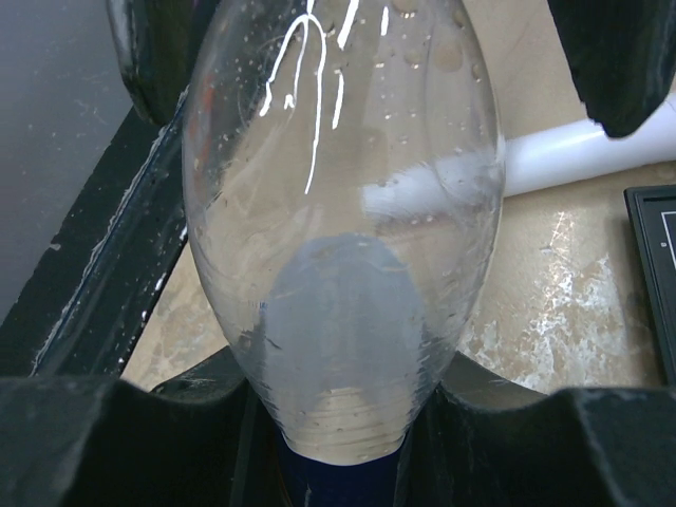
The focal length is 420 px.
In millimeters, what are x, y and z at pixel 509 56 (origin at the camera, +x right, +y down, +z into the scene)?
(118, -147, 297)

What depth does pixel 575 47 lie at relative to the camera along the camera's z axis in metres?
0.092

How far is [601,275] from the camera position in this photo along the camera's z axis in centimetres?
23.3

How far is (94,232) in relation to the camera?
1.046 feet

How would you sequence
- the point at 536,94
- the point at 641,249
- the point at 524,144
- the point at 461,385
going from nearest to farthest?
the point at 461,385, the point at 641,249, the point at 524,144, the point at 536,94

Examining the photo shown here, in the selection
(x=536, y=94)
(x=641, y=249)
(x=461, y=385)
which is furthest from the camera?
(x=536, y=94)

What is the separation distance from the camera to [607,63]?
0.082 meters

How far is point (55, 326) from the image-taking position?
0.297 m

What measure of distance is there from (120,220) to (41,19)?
0.939 feet

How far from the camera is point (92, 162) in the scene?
34.7cm

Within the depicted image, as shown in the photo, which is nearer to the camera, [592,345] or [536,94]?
[592,345]

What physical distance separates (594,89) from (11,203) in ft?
1.426

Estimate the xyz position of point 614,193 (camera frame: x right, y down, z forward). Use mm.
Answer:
(160, -40, 246)

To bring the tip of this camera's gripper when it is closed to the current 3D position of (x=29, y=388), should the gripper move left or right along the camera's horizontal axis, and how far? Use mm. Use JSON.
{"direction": "left", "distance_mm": 25}

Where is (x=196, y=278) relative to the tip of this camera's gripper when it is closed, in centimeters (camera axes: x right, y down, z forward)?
(-10.4, -0.5, 14.4)

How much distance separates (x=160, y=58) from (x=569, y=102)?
0.280m

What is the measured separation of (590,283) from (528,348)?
51 millimetres

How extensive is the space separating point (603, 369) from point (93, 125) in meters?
0.426

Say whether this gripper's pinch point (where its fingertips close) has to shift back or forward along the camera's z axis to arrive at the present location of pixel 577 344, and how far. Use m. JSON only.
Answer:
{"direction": "forward", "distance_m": 0.074}

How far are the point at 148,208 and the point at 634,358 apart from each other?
33.3cm

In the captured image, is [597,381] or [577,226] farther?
[577,226]

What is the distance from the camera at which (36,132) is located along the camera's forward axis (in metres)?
0.380

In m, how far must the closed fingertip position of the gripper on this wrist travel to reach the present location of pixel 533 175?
0.151

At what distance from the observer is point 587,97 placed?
88 mm

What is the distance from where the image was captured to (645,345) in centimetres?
21.5

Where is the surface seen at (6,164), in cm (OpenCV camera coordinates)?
(-30.9, -8.7, 37.4)

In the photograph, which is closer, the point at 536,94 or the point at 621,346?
the point at 621,346
